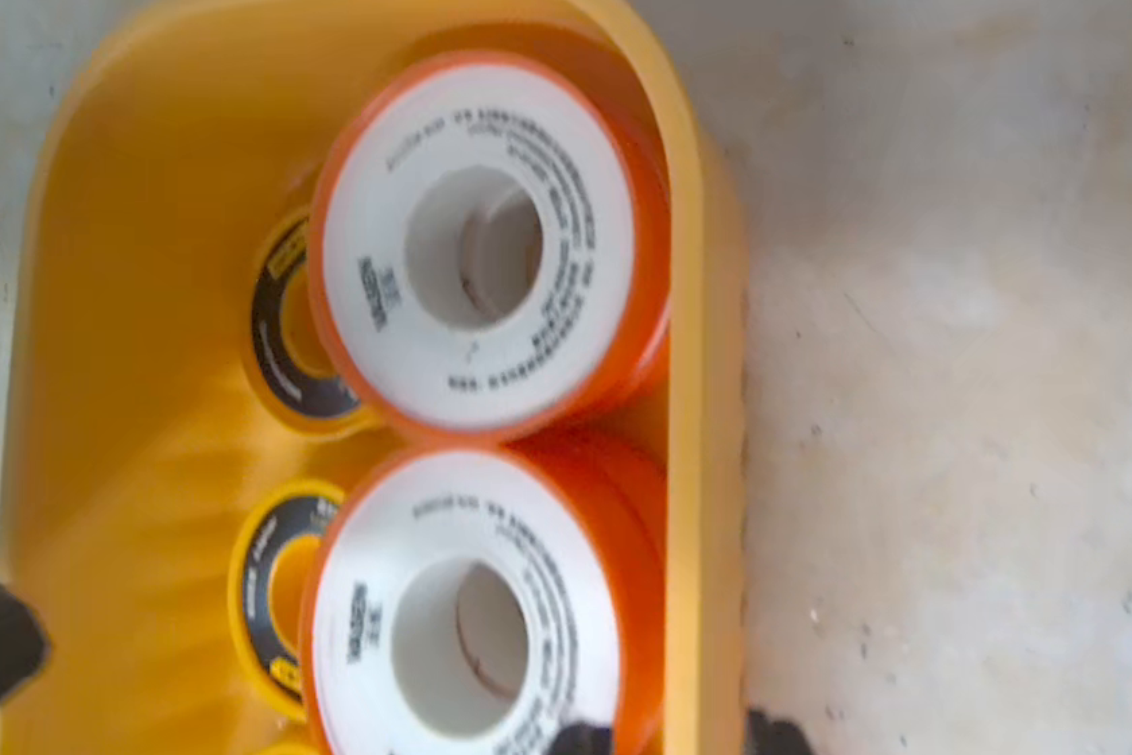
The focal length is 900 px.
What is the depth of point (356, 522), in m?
0.18
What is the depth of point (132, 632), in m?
0.21
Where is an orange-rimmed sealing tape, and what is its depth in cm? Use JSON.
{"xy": [488, 201], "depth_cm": 19.0}
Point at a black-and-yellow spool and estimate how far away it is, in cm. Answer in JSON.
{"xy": [299, 387], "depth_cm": 22.9}
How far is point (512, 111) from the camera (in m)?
0.18
